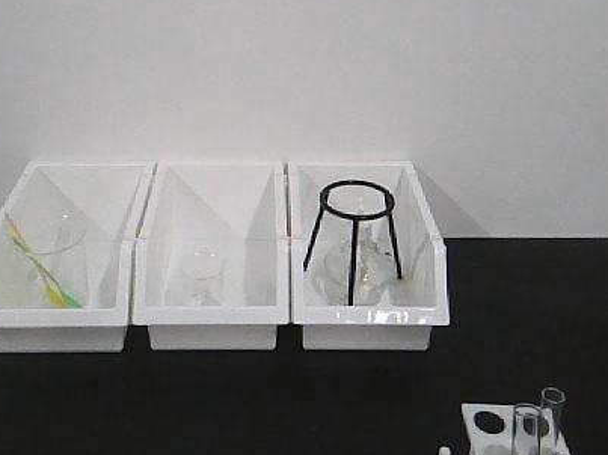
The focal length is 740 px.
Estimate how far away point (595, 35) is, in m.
0.86
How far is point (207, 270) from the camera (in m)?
0.88
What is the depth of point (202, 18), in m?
0.84
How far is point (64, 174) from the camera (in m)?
0.91
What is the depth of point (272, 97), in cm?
88.1
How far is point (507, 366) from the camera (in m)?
0.75
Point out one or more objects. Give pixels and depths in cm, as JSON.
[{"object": "clear glass beaker", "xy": [56, 237], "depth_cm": 92.5}, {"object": "yellow green stirring rod", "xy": [53, 291], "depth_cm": 83.7}, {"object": "small clear glass dish", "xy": [199, 273], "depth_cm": 87.4}]
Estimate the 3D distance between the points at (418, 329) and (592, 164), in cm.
35.4
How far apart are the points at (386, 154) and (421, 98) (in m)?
0.08
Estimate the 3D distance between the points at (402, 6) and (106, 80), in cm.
35.2
